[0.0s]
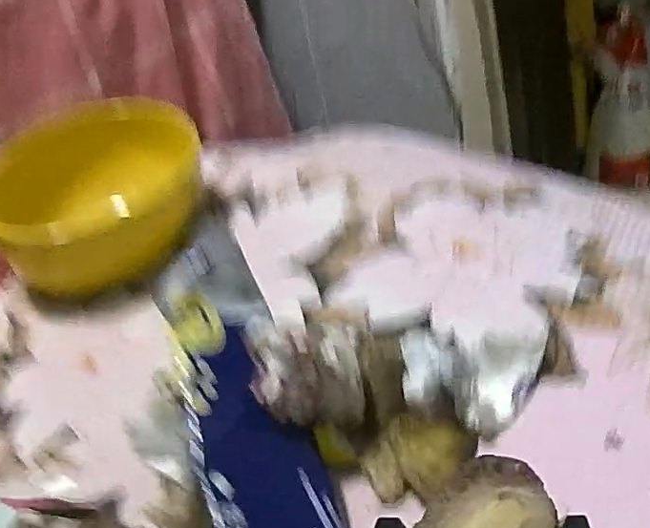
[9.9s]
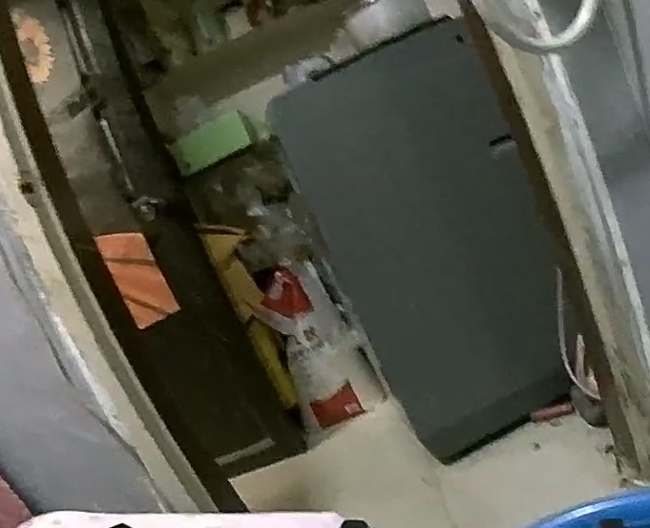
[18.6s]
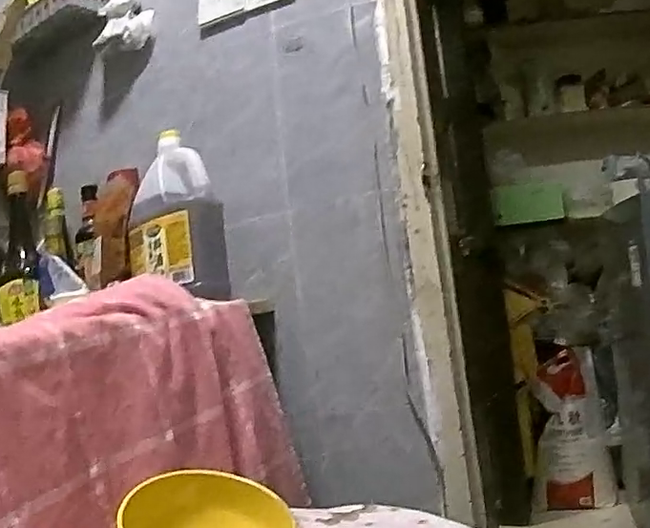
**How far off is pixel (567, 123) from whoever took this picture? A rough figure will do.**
Its depth is about 192 cm.

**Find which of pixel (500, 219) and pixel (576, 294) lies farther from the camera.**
That would be pixel (500, 219).

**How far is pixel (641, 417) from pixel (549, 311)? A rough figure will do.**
I'd say 53 cm.

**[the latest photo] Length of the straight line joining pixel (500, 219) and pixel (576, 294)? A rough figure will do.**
~37 cm

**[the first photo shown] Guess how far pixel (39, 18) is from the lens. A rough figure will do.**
Pixel (39, 18) sits about 40 cm away.

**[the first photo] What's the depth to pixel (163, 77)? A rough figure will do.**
Roughly 51 cm.

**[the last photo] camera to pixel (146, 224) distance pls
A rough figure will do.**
76 cm, roughly.

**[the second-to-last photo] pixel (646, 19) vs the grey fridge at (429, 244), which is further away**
The grey fridge at (429, 244), it's more distant.

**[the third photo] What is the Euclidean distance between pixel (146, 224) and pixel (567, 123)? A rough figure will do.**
~164 cm

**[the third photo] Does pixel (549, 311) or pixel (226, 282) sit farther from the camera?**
My answer is pixel (549, 311).

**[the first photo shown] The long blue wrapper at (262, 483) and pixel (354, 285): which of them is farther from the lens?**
Pixel (354, 285) is the farther one.

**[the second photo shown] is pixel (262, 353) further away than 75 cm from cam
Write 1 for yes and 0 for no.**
1

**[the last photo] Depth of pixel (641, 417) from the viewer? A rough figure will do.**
Estimated at 112 cm.

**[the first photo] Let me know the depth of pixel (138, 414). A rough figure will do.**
Around 24 cm.

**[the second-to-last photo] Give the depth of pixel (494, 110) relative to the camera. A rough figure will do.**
Estimated at 110 cm.

